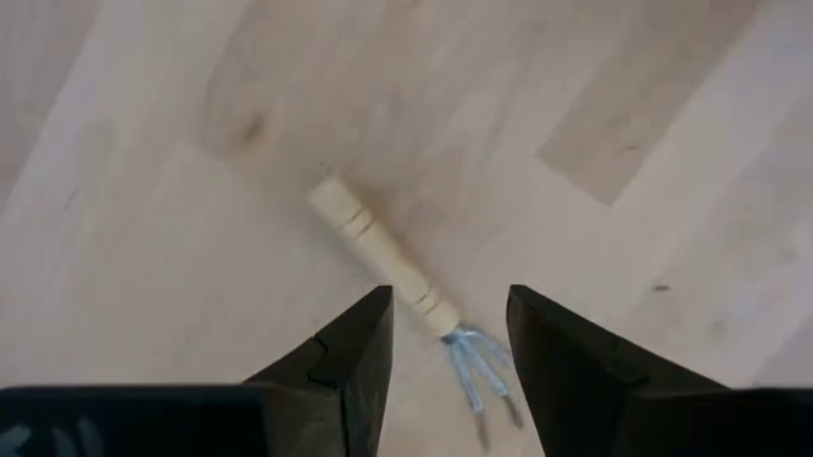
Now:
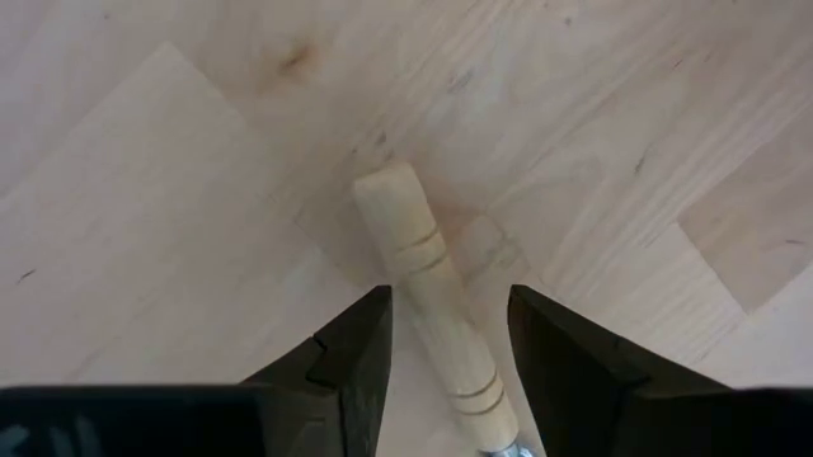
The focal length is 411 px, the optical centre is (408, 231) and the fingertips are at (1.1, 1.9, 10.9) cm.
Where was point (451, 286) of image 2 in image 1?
[386, 243]
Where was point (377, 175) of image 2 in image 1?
[321, 187]
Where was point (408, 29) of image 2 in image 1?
[324, 81]
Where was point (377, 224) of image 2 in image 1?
[329, 214]
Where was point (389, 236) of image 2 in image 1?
[334, 220]
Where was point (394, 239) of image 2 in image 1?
[337, 221]
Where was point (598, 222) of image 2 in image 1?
[480, 171]
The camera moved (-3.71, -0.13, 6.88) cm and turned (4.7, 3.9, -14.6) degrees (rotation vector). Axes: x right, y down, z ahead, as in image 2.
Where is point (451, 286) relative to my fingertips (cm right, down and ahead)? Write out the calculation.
In image 1: (386, 243)
Lens distortion: small
Without the rotation = (386, 243) rotated by (-4.7, -3.9, 14.6) degrees = (351, 267)
Parallax in x = 351 - 451 = -100 px
Pixels from centre = 351 - 408 = -57 px
Depth = (focal length * move right - pixels from centre * move ahead) / parallax = (411 * (-3.71) - (-57) * 6.88) / (-100) = (-1524.81 - (-392.16)) / (-100) = -1132.65 / (-100) = 11.3 cm
Right of the camera = (x - centre x) * depth / focal length = (451 - 408) * 11.3 / 411 = 1.2 cm
Down from the camera = (y - centre y) * depth / focal length = (286 - 231) * 11.3 / 411 = 1.5 cm
Offset = (right, down, depth) - fingertips = (1.2, 1.5, 11.3) - (1.1, 1.9, 10.9) = (0.1, -0.4, 0.4) cm
Would closing now pinch that exact spot? yes
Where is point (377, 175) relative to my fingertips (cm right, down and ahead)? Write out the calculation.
In image 1: (321, 187)
Lens distortion: small
Without the rotation = (321, 187) rotated by (-4.7, -3.9, 14.6) degrees = (302, 196)
Parallax in x = 302 - 377 = -75 px
Pixels from centre = 302 - 408 = -106 px
Depth = (focal length * move right - pixels from centre * move ahead) / parallax = (411 * (-3.71) - (-106) * 6.88) / (-75) = (-1524.81 - (-729.28)) / (-75) = -795.53 / (-75) = 10.6 cm
Right of the camera = (x - centre x) * depth / focal length = (377 - 408) * 10.6 / 411 = -0.8 cm
Down from the camera = (y - centre y) * depth / focal length = (175 - 231) * 10.6 / 411 = -1.4 cm
Offset = (right, down, depth) - fingertips = (-0.8, -1.4, 10.6) - (1.1, 1.9, 10.9) = (-1.9, -3.3, -0.3) cm
Would closing now pinch that exact spot? no
